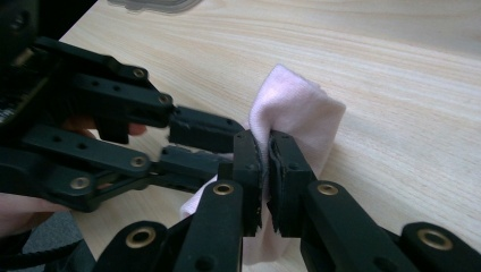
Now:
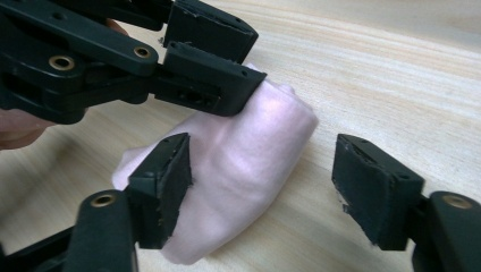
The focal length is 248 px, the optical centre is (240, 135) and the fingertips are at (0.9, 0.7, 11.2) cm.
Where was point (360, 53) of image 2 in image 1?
[383, 65]
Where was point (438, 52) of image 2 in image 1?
[459, 64]
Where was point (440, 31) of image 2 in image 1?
[463, 45]
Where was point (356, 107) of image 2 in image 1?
[376, 112]
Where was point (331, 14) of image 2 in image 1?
[359, 30]
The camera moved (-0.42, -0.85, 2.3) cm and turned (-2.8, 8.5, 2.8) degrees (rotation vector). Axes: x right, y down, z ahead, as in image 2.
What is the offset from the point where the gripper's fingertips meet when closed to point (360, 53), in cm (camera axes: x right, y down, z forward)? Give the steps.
Same point in image 1: (383, 65)
Lens distortion: small
Without the rotation = (383, 65) rotated by (2.8, -8.5, -2.8) degrees = (336, 51)
Shift in x = 336 − 360 = -24 px
Pixels from centre = 336 − 240 = 96 px
Depth = (focal length × move right − pixels from centre × move ahead) ÷ shift = (248 × (-0.42) − 96 × 2.3) ÷ (-24) = (-104.16 − 220.8) ÷ (-24) = -324.96 ÷ (-24) = 13.5 cm
Right of the camera = (x − centre x) × depth ÷ focal length = (360 − 240) × 13.5 ÷ 248 = 6.5 cm
Down from the camera = (y − centre y) × depth ÷ focal length = (53 − 135) × 13.5 ÷ 248 = -4.5 cm
From the fingertips = (right, down, depth) − fingertips = (6.5, -4.5, 13.5) − (0.9, 0.7, 11.2) = (5.6, -5.2, 2.3) cm
Between the fingers? no
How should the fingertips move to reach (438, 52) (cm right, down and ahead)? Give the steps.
Same point in image 1: (459, 64)
Lens distortion: small
Without the rotation = (459, 64) rotated by (2.8, -8.5, -2.8) degrees = (400, 50)
Shift in x = 400 − 438 = -38 px
Pixels from centre = 400 − 240 = 160 px
Depth = (focal length × move right − pixels from centre × move ahead) ÷ shift = (248 × (-0.42) − 160 × 2.3) ÷ (-38) = (-104.16 − 368) ÷ (-38) = -472.16 ÷ (-38) = 12.4 cm
Right of the camera ≈ 10.1 cm
Down from the camera ≈ -4.2 cm
From the fingertips = (right, down, depth) − fingertips = (10.1, -4.2, 12.4) − (0.9, 0.7, 11.2) = (9.2, -4.9, 1.2) cm
Between the fingers? no
